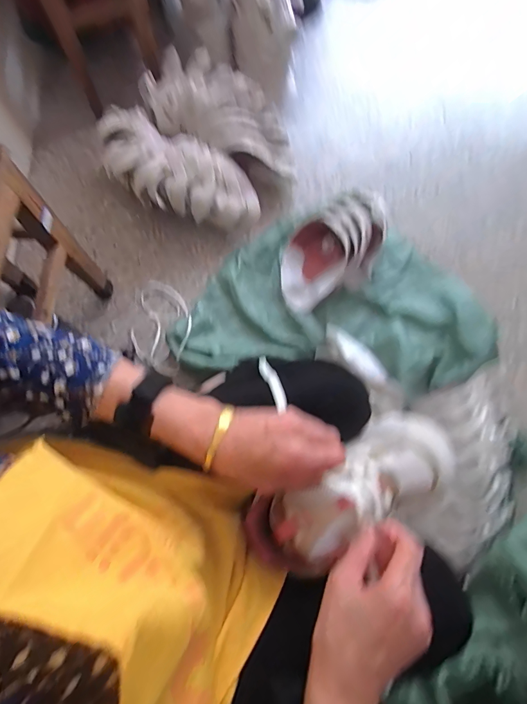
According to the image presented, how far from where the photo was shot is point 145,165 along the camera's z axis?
866mm

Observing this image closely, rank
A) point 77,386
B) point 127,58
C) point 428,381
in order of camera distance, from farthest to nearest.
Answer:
point 127,58, point 428,381, point 77,386

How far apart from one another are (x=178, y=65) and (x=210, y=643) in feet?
4.14

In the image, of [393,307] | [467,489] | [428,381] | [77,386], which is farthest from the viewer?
[393,307]

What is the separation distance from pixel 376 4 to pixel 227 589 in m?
1.77

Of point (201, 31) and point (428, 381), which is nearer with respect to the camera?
point (428, 381)

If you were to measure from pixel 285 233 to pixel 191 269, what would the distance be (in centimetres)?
25.5

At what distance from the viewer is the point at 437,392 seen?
0.78 meters

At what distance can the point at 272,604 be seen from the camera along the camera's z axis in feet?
1.20

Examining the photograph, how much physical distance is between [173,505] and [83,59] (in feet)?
4.75

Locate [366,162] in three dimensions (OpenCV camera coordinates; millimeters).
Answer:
(307, -562, 1081)

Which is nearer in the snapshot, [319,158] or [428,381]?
[428,381]

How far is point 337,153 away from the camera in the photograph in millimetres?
1096

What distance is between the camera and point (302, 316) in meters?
0.88

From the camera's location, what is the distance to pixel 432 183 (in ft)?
3.42

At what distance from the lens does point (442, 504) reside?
0.63m

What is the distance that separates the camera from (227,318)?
875 mm

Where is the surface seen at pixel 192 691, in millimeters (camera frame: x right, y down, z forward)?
(-47, 225, 241)

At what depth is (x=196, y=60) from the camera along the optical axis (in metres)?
1.00

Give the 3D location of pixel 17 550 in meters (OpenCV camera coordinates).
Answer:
(-0.144, 0.116, 0.212)

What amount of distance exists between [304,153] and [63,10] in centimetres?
77.6

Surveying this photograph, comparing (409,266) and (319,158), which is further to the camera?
(319,158)

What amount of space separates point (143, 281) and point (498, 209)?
1.01 meters
